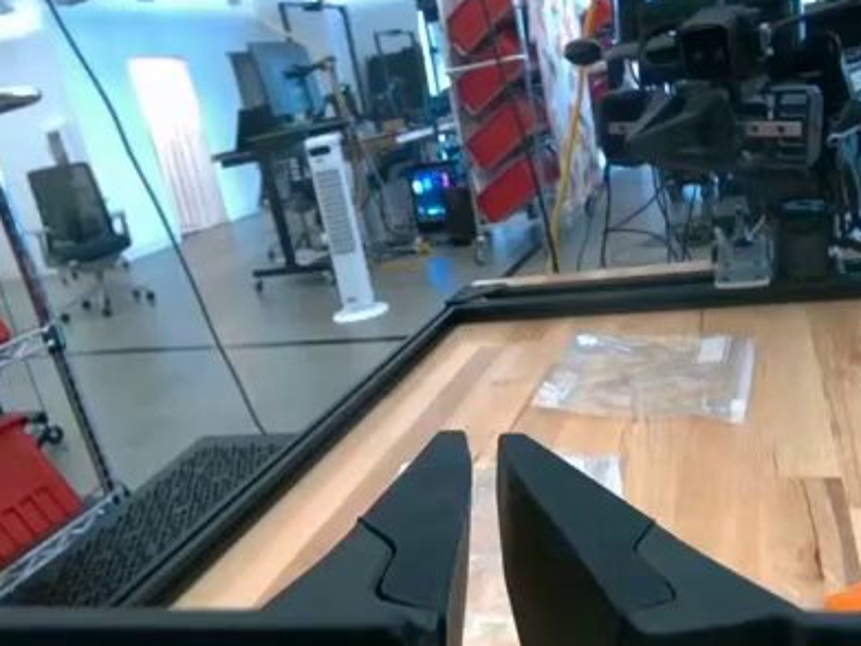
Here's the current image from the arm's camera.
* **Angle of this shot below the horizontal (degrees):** 18
